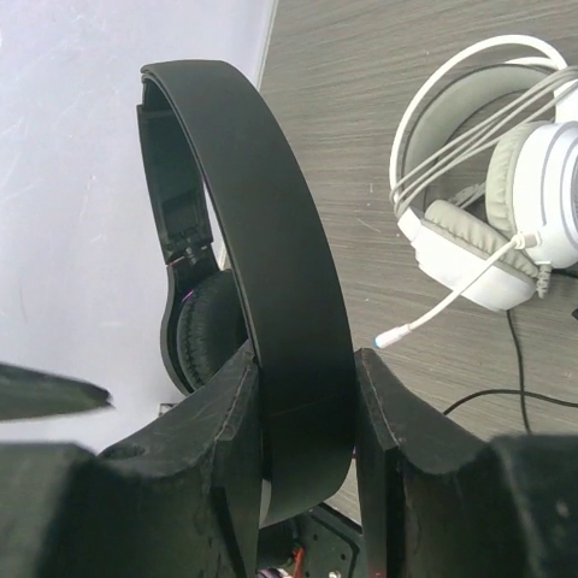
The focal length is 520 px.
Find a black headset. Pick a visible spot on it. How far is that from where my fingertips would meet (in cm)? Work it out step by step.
Where the fingertips would meet: at (310, 358), depth ≈ 14.9 cm
Black headset: at (265, 306), depth ≈ 11.5 cm
Forward = object depth − fingertip depth = 11.5 − 14.9 = -3.4 cm
Right of the fingertips ≈ -0.9 cm
Down from the fingertips ≈ -1.6 cm
Straight-line distance = √(forward² + right² + down²) = √((-3.4)² + (-0.9)² + (-1.6)²) = 3.9 cm
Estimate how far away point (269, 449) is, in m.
0.118
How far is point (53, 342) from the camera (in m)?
0.673
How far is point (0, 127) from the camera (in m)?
0.592
